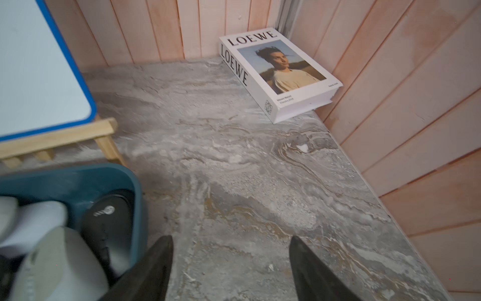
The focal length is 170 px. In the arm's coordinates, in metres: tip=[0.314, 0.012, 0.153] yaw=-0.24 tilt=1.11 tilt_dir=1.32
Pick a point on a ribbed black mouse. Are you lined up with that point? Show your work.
Ribbed black mouse: at (106, 231)
Where the gripper would land if lowered vertically: (228, 266)
Offset right in the picture: about -0.150 m
Offset up in the picture: about 0.029 m
Picture right, in the arm's axes = (cos(yaw), sin(yaw)) = (cos(-0.24), sin(-0.24)) = (0.971, -0.238)
Picture up, in the arm's axes = (-sin(yaw), cos(yaw)) = (0.238, 0.971)
Move = offset right * picture right + offset up * picture up = -0.150 * (0.971, -0.238) + 0.029 * (0.238, 0.971) = (-0.139, 0.064) m
Target = tip + move = (0.314, 0.012) + (-0.139, 0.064) = (0.175, 0.076) m
Distance to move = sqrt((-0.139)^2 + 0.064^2) = 0.153 m
Lined up (within 0.02 m)? 0.153 >= 0.02, so no
